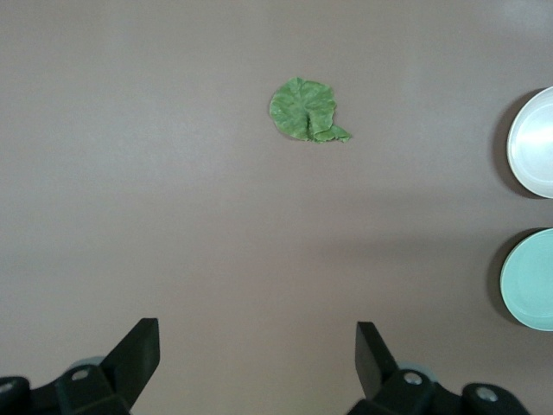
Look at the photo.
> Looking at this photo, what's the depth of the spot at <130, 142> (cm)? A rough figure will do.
60 centimeters from the camera.
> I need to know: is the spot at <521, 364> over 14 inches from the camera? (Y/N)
Y
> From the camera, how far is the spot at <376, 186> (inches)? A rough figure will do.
Maybe 24 inches.
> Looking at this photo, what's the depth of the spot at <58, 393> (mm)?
I'd estimate 97 millimeters.
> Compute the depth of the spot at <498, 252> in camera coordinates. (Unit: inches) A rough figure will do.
It's about 25 inches away.
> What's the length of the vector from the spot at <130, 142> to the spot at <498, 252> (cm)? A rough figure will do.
Looks like 71 centimeters.
